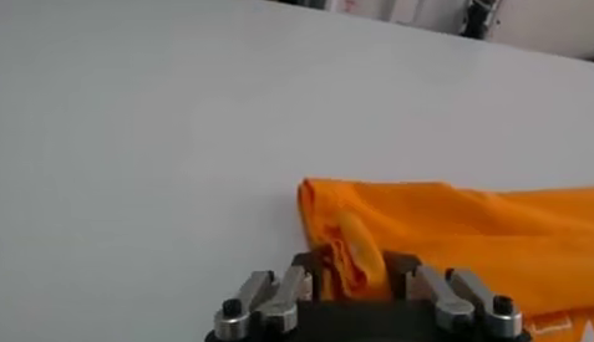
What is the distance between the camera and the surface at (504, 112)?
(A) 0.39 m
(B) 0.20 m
(A)
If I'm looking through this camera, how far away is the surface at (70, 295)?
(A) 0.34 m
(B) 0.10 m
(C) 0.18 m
(C)
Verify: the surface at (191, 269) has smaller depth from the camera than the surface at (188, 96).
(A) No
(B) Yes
(B)
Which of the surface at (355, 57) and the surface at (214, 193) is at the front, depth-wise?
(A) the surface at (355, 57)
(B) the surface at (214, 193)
(B)
